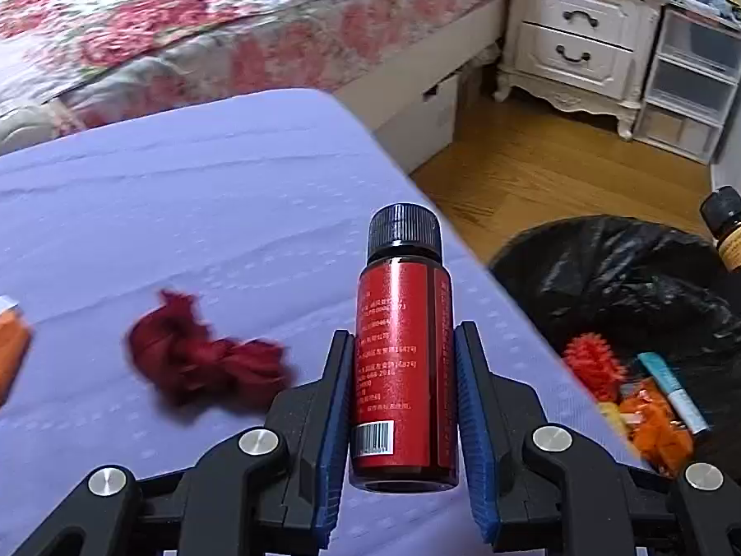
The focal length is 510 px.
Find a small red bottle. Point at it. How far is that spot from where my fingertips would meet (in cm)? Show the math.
Where the fingertips would meet: at (403, 351), depth: about 13.1 cm
Small red bottle: at (403, 368), depth: about 10.3 cm
Ahead = object depth - fingertip depth = 10.3 - 13.1 = -2.8 cm
Right of the fingertips: about 0.0 cm
Down from the fingertips: about -0.4 cm
Straight-line distance = sqrt(ahead^2 + right^2 + down^2) = sqrt((-2.8)^2 + 0.0^2 + (-0.4)^2) = 2.8 cm
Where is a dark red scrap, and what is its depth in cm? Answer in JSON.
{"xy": [204, 355], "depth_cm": 18.1}
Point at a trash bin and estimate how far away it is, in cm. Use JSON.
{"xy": [611, 277], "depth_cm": 39.6}
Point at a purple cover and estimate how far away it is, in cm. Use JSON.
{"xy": [109, 260], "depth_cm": 24.3}
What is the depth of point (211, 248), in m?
0.256
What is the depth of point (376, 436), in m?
0.095
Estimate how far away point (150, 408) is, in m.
0.179
